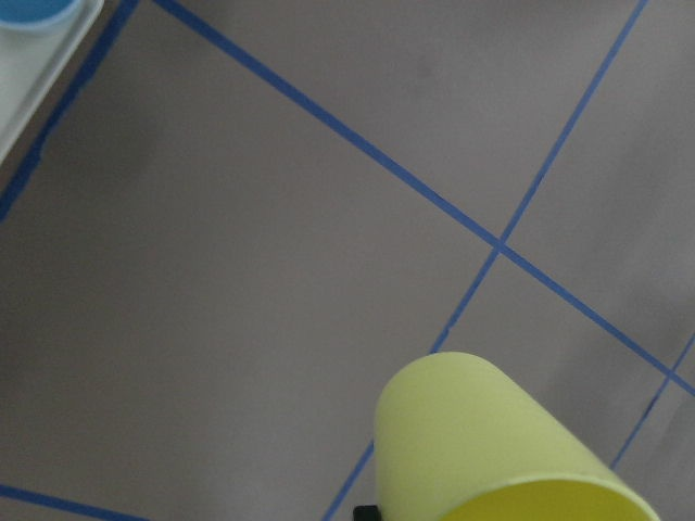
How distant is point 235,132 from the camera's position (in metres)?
0.402

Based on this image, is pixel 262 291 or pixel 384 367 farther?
pixel 384 367

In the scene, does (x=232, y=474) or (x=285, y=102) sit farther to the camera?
(x=232, y=474)

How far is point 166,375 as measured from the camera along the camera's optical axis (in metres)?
0.433

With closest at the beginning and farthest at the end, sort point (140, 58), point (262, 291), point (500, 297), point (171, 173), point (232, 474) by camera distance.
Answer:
point (140, 58)
point (171, 173)
point (262, 291)
point (232, 474)
point (500, 297)

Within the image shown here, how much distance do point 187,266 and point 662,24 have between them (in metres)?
0.540

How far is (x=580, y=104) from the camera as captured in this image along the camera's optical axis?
0.529 metres

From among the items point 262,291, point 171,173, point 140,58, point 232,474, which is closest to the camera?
point 140,58

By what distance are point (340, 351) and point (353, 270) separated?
0.082 m

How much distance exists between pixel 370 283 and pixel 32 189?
11.32 inches

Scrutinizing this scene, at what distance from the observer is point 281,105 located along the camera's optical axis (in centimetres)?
41.0

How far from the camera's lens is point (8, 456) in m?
0.404

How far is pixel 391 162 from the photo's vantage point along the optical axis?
0.464 meters

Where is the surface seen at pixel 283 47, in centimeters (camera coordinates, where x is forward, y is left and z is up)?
(40.0, 5.1, 17.1)

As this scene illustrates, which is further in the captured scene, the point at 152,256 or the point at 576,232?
the point at 576,232

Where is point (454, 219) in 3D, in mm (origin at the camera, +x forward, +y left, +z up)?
(504, -106, 44)

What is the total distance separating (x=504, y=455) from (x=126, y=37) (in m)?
0.361

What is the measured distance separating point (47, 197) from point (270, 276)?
0.591ft

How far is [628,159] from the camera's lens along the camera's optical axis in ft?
1.845

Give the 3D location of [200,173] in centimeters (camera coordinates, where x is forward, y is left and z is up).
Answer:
(40.0, 11.7, 7.2)

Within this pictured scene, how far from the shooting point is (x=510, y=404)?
0.155 meters

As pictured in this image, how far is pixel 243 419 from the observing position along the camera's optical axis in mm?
475

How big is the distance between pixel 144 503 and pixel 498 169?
466 millimetres
